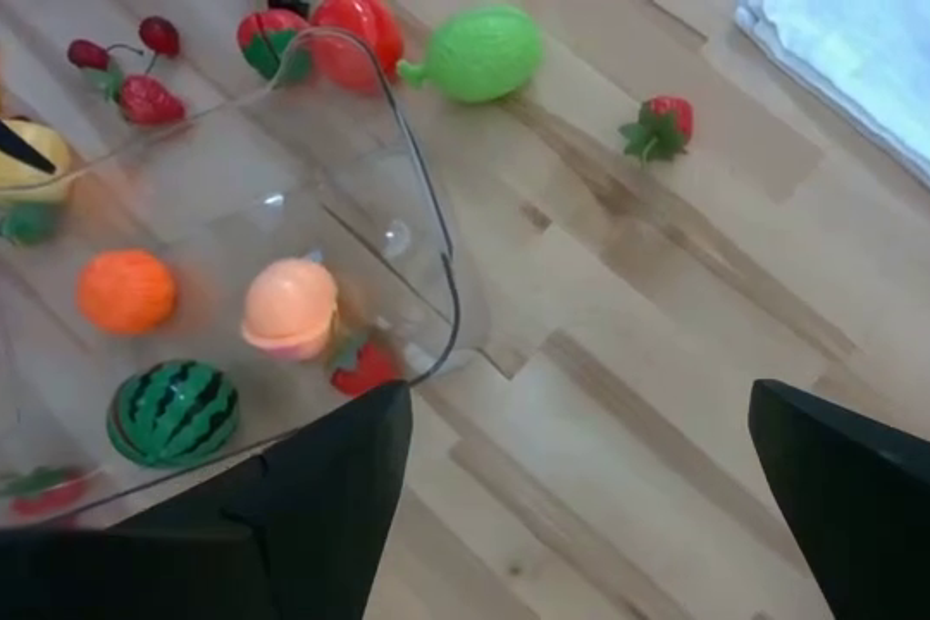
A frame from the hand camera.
**What side-to-side motion aligns the claw with the strawberry seen at column 658, row 136 in cm? A rough figure will do. Don't use digits.**
Right by five centimetres.

**The distance from the gripper fingertips to the green fruit seen at column 173, row 419 is what in cm? A rough figure will do. Don't use digits.**
Twenty-eight centimetres.

**quick check: the red tomato seen at column 336, row 49 left or right of the tool tip**
Left.

